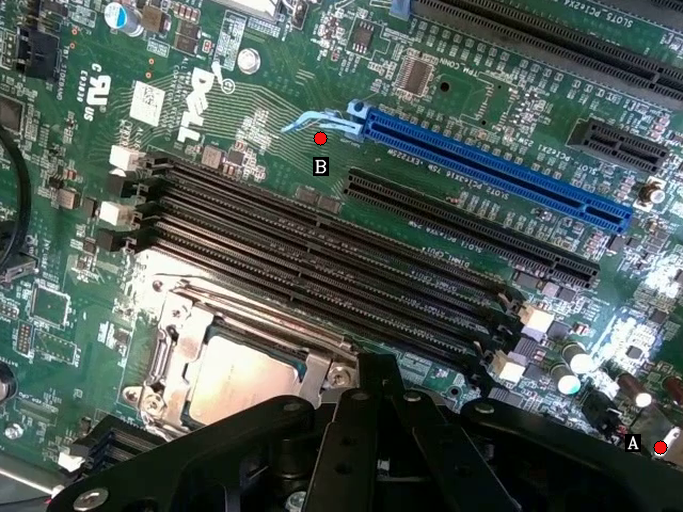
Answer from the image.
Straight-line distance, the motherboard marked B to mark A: 16.3 cm.
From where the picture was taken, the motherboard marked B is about 14.8 cm away.
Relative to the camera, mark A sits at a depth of 14.7 cm.
